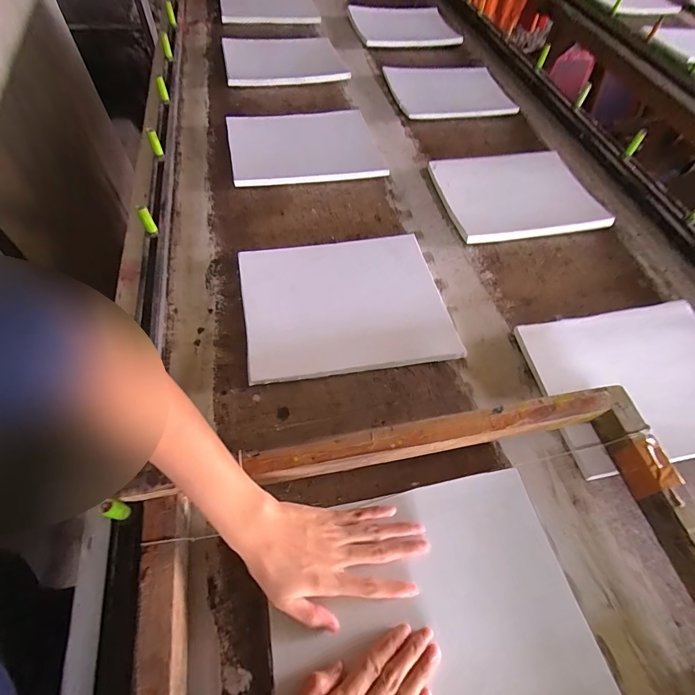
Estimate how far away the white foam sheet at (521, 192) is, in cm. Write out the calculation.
Endpoints: (428, 166), (613, 223)
Actual size ≈ 35.1 cm
Apparent size = √((613 − 428)² + (223 − 166)²) = 194 px
Focal length ≈ 380 px
Distance = focal length × actual size / apparent size = 380 × 35.1 / 194 = 68.8 cm
